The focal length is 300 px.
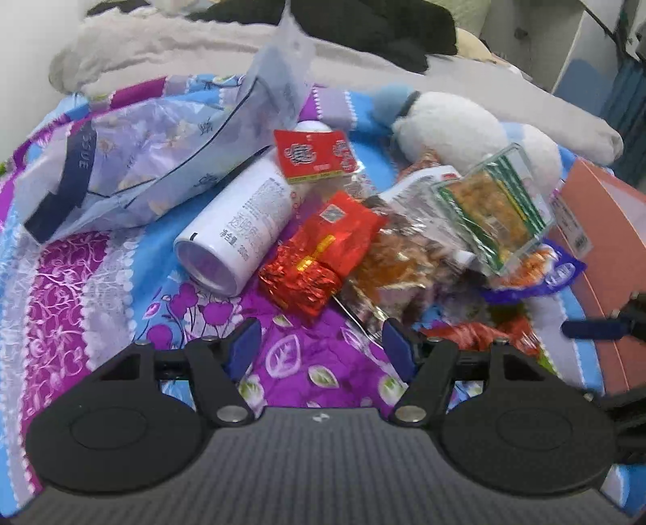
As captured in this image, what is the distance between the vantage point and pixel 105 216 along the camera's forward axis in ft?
0.615

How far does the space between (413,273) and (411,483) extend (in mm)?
181

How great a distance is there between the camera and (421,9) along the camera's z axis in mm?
548

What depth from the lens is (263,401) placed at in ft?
0.511

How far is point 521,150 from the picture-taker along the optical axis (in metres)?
0.283

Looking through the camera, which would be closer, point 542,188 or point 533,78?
point 542,188

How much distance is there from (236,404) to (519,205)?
1.019 feet

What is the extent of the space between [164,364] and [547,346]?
0.991 ft

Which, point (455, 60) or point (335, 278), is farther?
point (455, 60)

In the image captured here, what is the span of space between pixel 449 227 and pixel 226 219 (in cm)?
16.4

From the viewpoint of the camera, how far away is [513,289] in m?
0.224

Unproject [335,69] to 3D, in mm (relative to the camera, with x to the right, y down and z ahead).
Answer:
(19, -283, 403)

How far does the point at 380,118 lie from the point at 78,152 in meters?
0.326

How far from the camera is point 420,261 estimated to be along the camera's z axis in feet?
0.691

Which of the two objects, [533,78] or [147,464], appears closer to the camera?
[147,464]

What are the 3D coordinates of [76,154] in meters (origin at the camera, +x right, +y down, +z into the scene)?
(-0.203, -0.082, 0.177)

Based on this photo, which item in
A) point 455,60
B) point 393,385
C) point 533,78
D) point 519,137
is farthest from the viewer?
point 533,78

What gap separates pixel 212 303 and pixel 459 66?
0.803m

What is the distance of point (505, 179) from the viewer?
270mm

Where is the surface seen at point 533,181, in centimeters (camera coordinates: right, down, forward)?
(23.2, -8.0, 26.8)

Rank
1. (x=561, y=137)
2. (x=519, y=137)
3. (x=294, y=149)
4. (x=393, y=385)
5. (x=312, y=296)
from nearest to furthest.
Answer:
(x=393, y=385)
(x=312, y=296)
(x=294, y=149)
(x=519, y=137)
(x=561, y=137)

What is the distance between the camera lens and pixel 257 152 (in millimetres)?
239

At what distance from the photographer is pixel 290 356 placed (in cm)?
17.8
